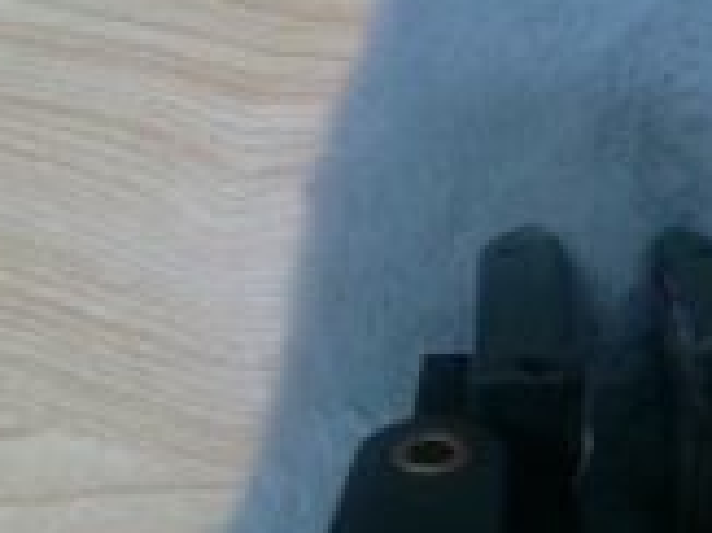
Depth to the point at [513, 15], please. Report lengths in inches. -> I'd say 4.1 inches.
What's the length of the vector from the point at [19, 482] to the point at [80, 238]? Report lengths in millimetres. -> ~41 millimetres
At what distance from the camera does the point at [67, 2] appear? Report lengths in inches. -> Maybe 7.7 inches.
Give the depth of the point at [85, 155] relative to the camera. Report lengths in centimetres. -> The depth is 17.5 centimetres.
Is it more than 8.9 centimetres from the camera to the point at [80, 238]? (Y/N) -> Y.
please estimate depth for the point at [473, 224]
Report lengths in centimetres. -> That's 9.7 centimetres.
